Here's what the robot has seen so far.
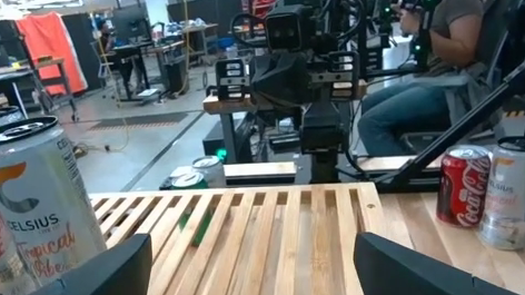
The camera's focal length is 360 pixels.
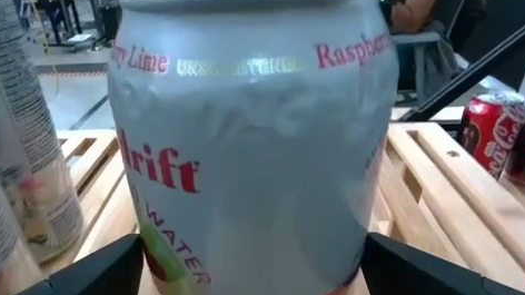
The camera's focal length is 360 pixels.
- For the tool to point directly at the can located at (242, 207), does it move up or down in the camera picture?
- Up
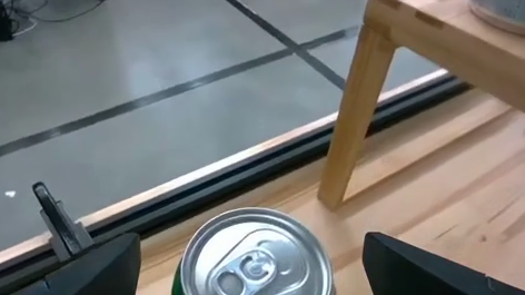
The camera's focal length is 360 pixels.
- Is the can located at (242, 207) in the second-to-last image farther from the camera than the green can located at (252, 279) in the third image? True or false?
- False
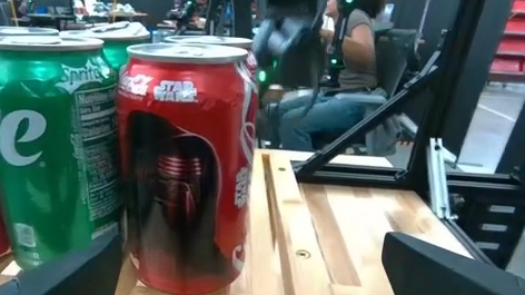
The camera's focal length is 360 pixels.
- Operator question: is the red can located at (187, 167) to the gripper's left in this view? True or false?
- True
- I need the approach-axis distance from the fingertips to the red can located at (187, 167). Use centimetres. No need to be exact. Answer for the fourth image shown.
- 5 cm
